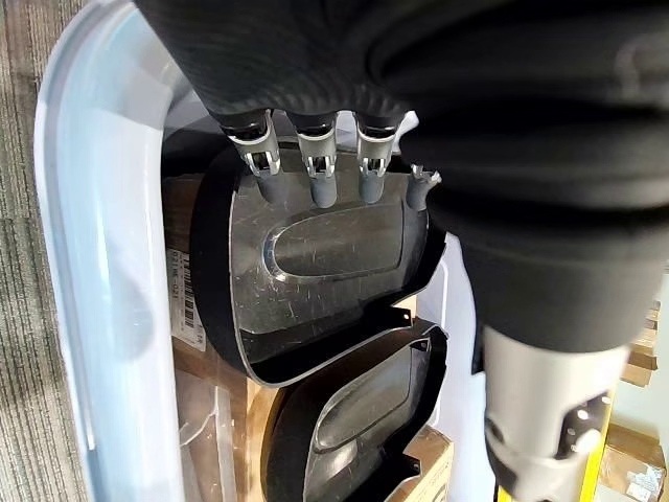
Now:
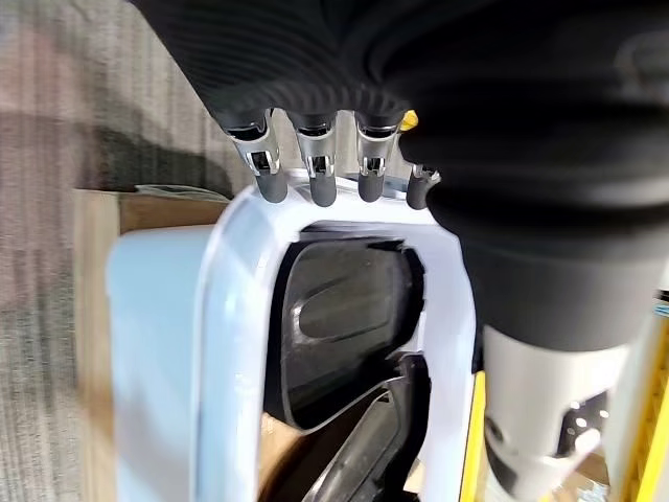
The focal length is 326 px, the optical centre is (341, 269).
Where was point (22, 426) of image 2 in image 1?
[28, 398]
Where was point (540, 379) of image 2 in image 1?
on the gripper
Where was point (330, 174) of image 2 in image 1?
on the gripper
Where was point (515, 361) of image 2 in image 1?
on the gripper
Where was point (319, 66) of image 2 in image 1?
on the gripper
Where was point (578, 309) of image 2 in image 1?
on the gripper
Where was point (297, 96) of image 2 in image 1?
on the gripper
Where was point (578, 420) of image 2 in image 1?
on the gripper
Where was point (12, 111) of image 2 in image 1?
out of view
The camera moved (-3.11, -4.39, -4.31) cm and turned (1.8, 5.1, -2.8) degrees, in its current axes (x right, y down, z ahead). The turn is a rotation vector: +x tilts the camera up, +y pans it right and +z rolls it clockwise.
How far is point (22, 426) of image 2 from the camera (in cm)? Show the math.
In image 1: (28, 398)
Lens distortion: small
Without the rotation = (28, 398) rotated by (-1.8, -5.1, 2.8) degrees = (-45, 406)
Parallax in x = -45 - 22 = -67 px
Pixels from centre = -45 - 341 = -386 px
Depth = (focal length * move right - pixels from centre * move ahead) / parallax = (326 * (-3.11) - (-386) * (-4.31)) / (-67) = (-1013.86 - 1663.66) / (-67) = -2677.52 / (-67) = 40.0 cm
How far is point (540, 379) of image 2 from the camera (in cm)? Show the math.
In image 1: it moves with the camera, so can't triangulate
Estimated depth: about 6.1 cm
